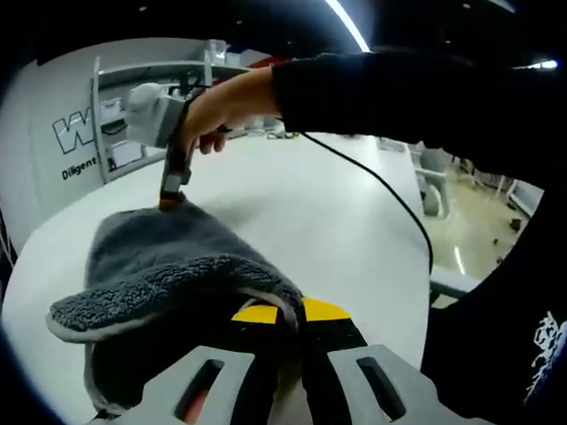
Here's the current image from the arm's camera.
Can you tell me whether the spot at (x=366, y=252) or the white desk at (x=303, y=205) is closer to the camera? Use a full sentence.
Between the white desk at (x=303, y=205) and the spot at (x=366, y=252), the nearer to the camera turns out to be the spot at (x=366, y=252).
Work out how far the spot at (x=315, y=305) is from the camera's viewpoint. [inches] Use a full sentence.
The z-distance from the camera to the spot at (x=315, y=305) is 3.9 inches.
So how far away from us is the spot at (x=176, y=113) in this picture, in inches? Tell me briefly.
The spot at (x=176, y=113) is at a depth of 6.8 inches.
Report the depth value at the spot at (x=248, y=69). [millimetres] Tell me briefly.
The spot at (x=248, y=69) sits 2465 millimetres from the camera.
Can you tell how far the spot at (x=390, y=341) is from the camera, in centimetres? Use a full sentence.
Looking through the camera, the spot at (x=390, y=341) is about 9.8 centimetres away.
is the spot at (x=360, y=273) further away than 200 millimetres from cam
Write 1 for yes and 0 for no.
0
